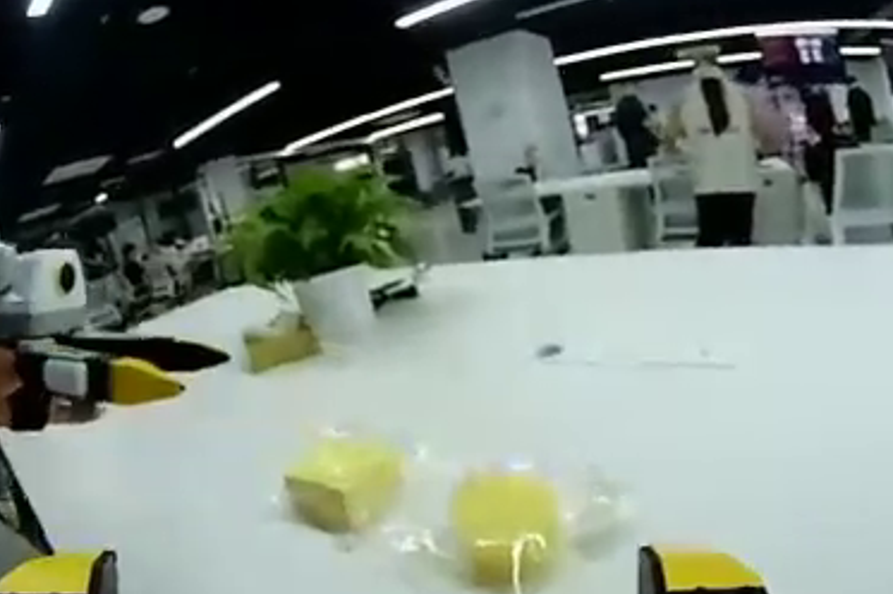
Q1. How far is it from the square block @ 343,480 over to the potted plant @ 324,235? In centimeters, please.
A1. roughly 54.0 centimeters

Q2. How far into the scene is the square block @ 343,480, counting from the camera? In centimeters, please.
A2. roughly 40.4 centimeters

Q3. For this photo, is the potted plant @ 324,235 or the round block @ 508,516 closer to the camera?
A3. the round block

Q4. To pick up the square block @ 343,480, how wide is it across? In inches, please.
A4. roughly 4.0 inches

